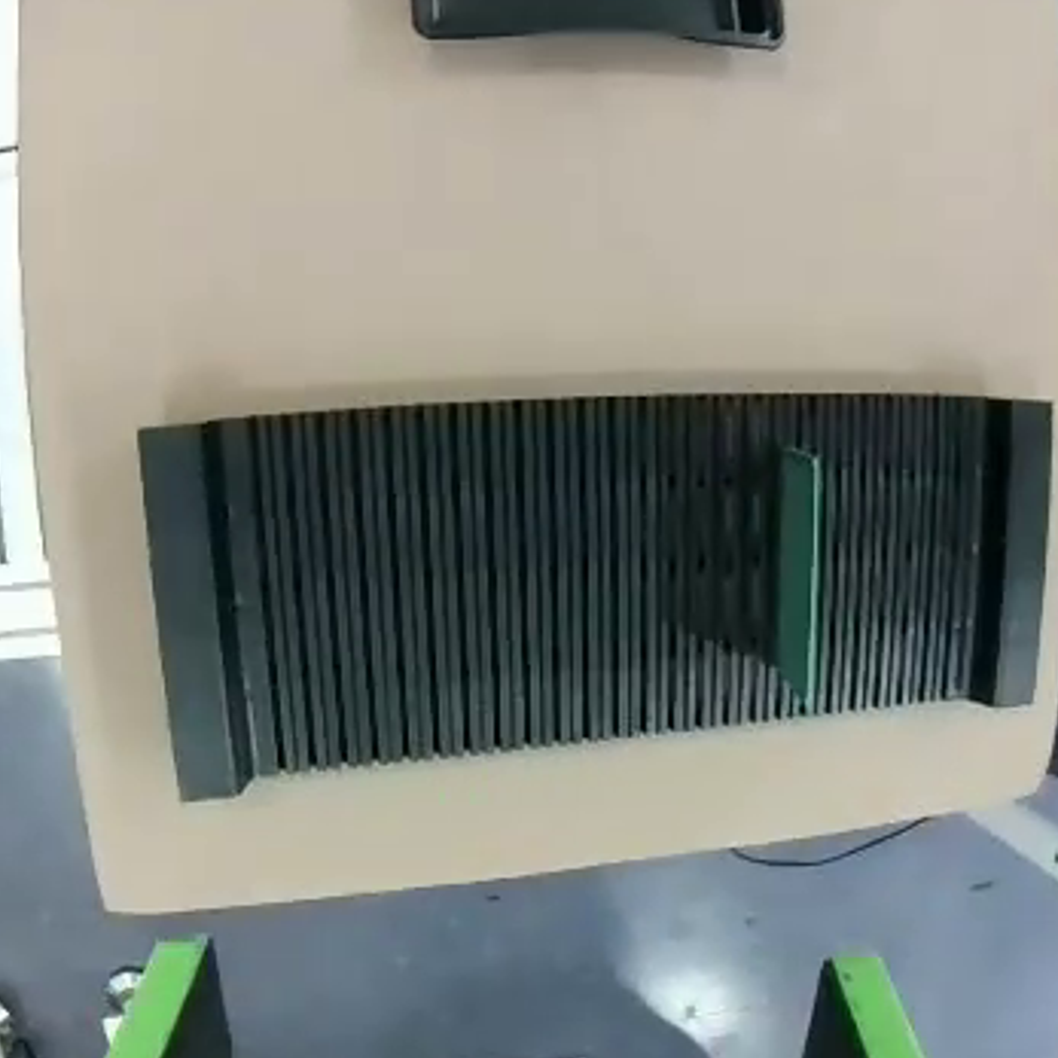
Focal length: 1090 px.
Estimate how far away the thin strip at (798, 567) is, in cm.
54.9
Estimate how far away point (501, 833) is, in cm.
59.7
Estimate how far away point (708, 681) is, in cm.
57.6
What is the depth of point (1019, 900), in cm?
190.1
